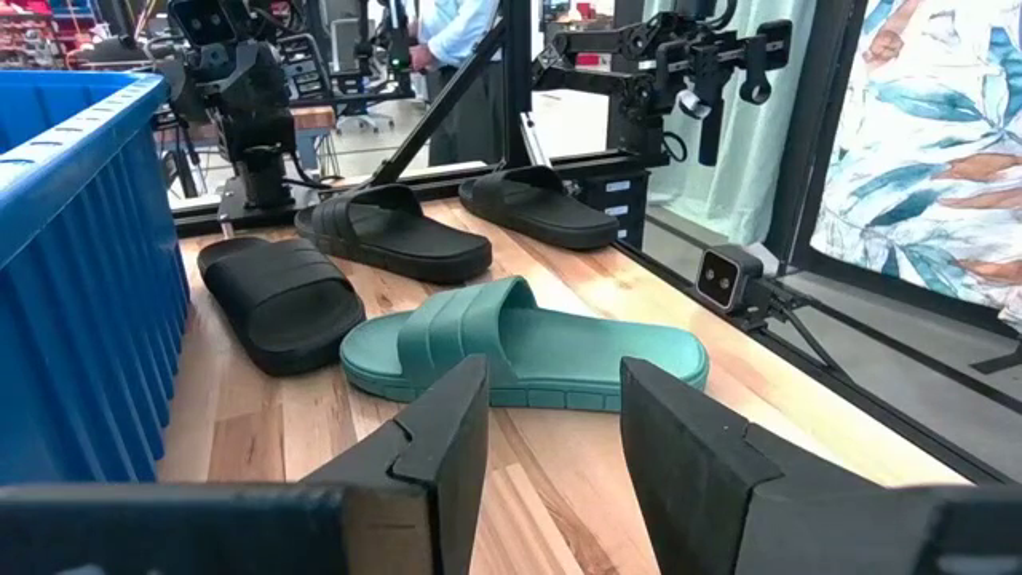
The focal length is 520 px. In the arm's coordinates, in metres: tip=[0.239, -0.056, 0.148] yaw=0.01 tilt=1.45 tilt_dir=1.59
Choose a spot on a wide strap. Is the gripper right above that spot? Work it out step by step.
Wide strap: at (452, 328)
Spot straight below the gripper: below the image
Error right in the image ≈ -0.055 m
Error up in the image ≈ 0.208 m
Image right, in the arm's axes = (cos(yaw), sin(yaw)) = (cos(0.01), sin(0.01)) = (1.000, 0.010)
Image up, in the arm's axes = (-sin(yaw), cos(yaw)) = (-0.010, 1.000)
Move = error right * image right + error up * image up = -0.055 * (1.000, 0.010) + 0.208 * (-0.010, 1.000) = (-0.057, 0.207) m
New position = tip + move = (0.239, -0.056) + (-0.057, 0.207) = (0.182, 0.151) m
Length of the move = sqrt((-0.057)^2 + 0.207^2) = 0.215 m
Lined up (within 0.02 m)? 0.215 >= 0.02, so no
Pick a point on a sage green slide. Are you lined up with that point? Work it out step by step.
Sage green slide: at (554, 352)
Spot straight below the gripper: below the image
Error right in the image ≈ 0.013 m
Error up in the image ≈ 0.225 m
Image right, in the arm's axes = (cos(yaw), sin(yaw)) = (cos(0.01), sin(0.01)) = (1.000, 0.010)
Image up, in the arm's axes = (-sin(yaw), cos(yaw)) = (-0.010, 1.000)
Move = error right * image right + error up * image up = 0.013 * (1.000, 0.010) + 0.225 * (-0.010, 1.000) = (0.011, 0.225) m
New position = tip + move = (0.239, -0.056) + (0.011, 0.225) = (0.250, 0.169) m
Length of the move = sqrt(0.011^2 + 0.225^2) = 0.225 m
Lined up (within 0.02 m)? 0.225 >= 0.02, so no
